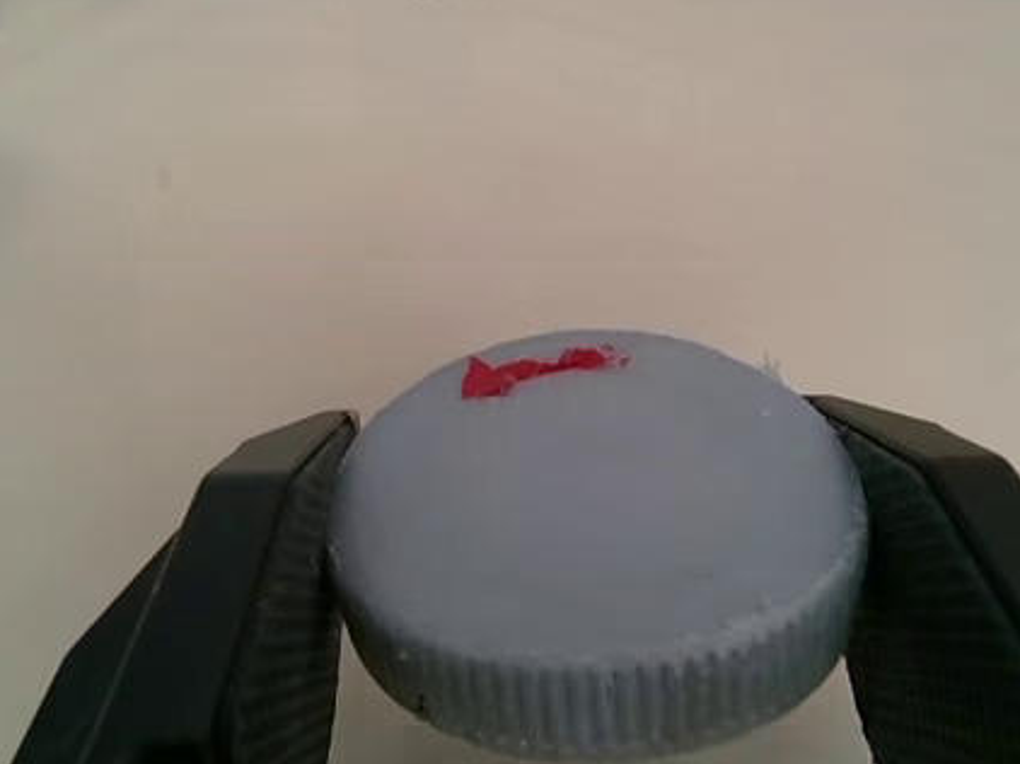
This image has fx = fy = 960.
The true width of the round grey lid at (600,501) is 4 cm.
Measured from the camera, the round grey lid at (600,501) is 8 cm away.
